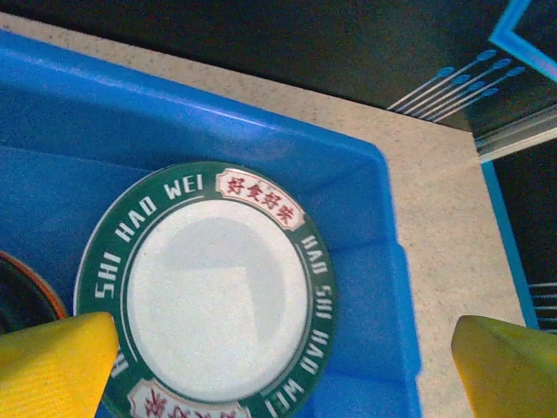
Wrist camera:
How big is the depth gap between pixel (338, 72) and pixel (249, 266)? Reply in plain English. That's about 11.2 centimeters.
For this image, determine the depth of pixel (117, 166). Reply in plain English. Roughly 23.8 centimeters from the viewpoint.
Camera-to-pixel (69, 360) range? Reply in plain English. Estimated at 7.5 centimeters.
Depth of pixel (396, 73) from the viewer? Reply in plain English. Depth: 38.1 centimeters.
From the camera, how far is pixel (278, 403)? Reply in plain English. 22.2 centimeters from the camera.
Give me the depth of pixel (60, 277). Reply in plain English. Pixel (60, 277) sits about 20.5 centimeters away.
